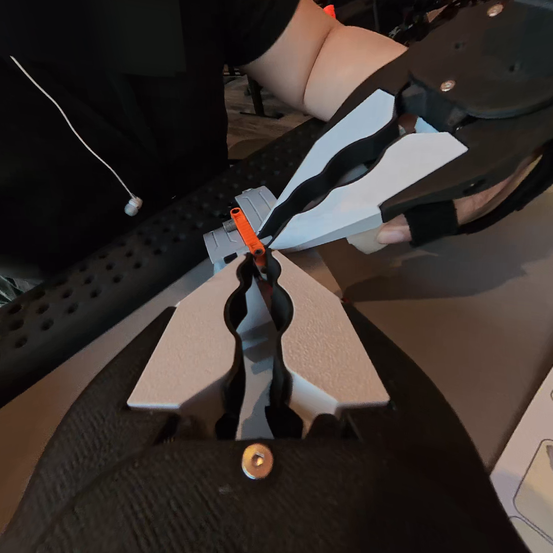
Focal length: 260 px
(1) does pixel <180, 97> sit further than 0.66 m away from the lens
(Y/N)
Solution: N
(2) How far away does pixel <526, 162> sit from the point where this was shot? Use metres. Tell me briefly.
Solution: Close to 0.131 m.
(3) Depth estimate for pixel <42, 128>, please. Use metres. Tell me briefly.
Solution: 0.205 m or so.
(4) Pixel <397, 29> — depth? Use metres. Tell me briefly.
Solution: It's roughly 2.774 m from the lens.
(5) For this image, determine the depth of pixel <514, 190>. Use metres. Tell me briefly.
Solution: The depth is 0.155 m.
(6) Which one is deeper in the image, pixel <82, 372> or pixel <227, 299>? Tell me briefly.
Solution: Pixel <82, 372>, by depth.
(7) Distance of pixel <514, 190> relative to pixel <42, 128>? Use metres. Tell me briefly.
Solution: roughly 0.335 m
